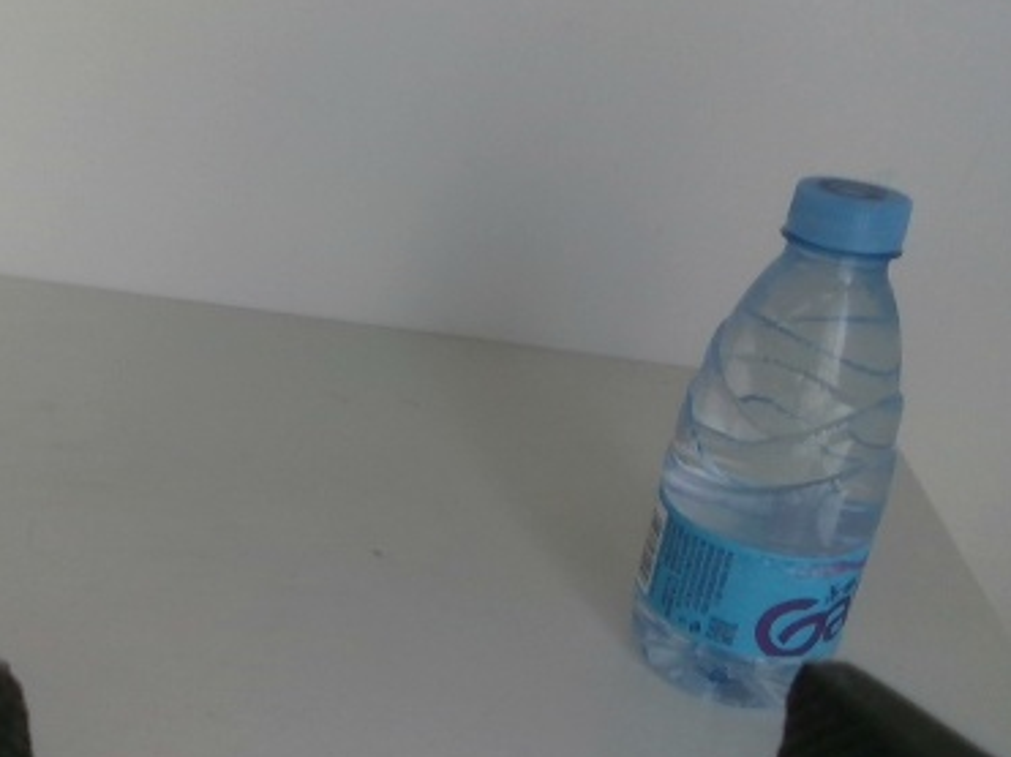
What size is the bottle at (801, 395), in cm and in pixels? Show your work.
Actual span ≈ 16.0 cm
Endpoints: (707, 694), (868, 185)
Apparent span = √((868 - 707)² + (694 - 185)²) = 534 px
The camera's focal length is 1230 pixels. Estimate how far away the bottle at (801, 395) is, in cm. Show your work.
Depth = focal length · actual span / apparent span = 1230 · 16.0 / 534 = 36.9 cm
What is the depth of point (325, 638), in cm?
40.4
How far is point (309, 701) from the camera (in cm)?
37.5
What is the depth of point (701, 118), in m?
0.581
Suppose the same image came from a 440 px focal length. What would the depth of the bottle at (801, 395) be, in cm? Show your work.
Depth = focal length · actual span / apparent span = 440 · 16.0 / 534 = 13.2 cm
